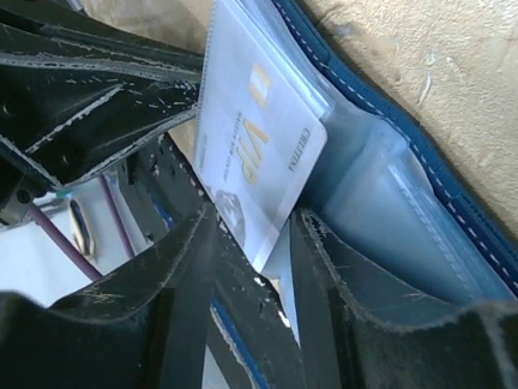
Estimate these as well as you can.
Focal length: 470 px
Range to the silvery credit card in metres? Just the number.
0.139
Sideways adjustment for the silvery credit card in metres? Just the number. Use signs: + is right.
+0.004
